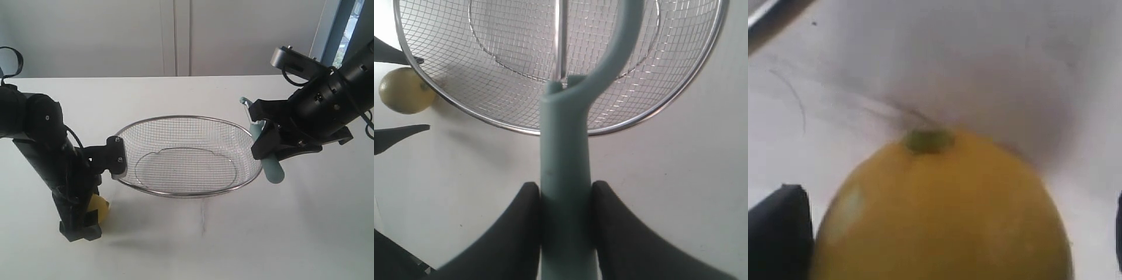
<question>If you measured straight from the spot at (892, 41) to the lemon at pixel (941, 241) with a ruler, what would you get? Report lengths in centimeters.</question>
<answer>about 5.9 cm</answer>
<question>closest to cam between the spot at (892, 41) and the lemon at pixel (941, 241)?</question>
<answer>the lemon at pixel (941, 241)</answer>
<question>Let me know the depth of the spot at (984, 6). Report lengths in centimeters.</question>
<answer>about 12.7 cm</answer>
<question>Estimate the distance between the camera and the spot at (985, 63). Report lengths in centimeters.</question>
<answer>about 13.1 cm</answer>
